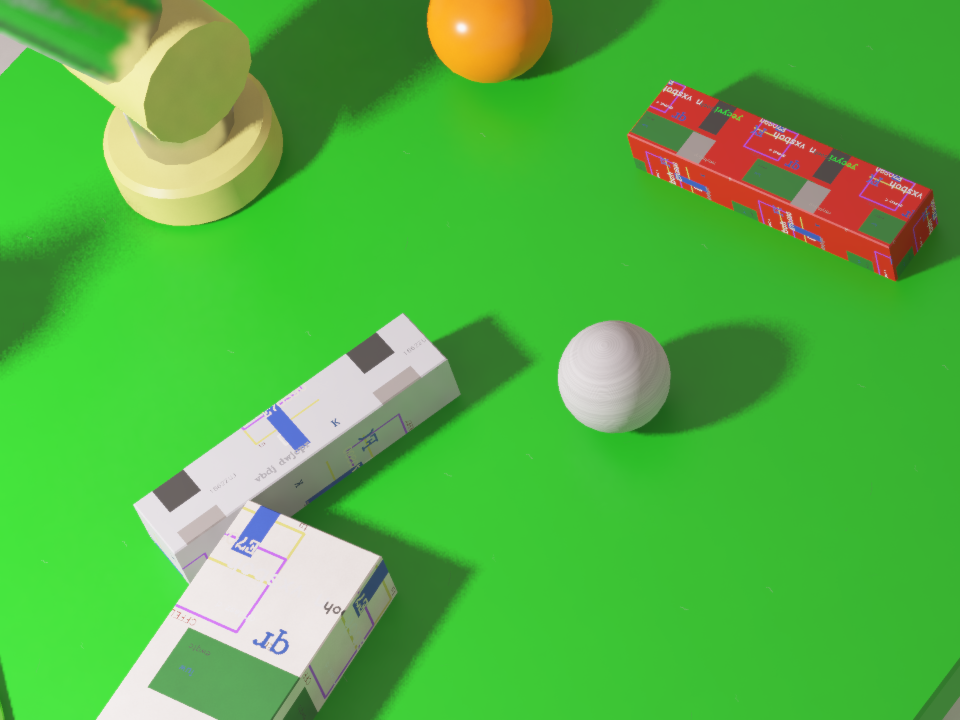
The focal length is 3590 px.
How far is the ball at column 614, row 376 from me, looking through this camera?
1.97 metres

Is the box at column 784, row 179 nearer than 4 metres to the camera or not?
yes

Can you tell if point column 571, row 539 is more than 1.6 metres away from the camera?
yes

Measure the straight-line distance from the box at column 784, row 179 to the ball at column 614, row 376.
0.17 metres

What is the Euclidean distance between point column 424, row 397 and point column 814, row 629?
0.27 metres

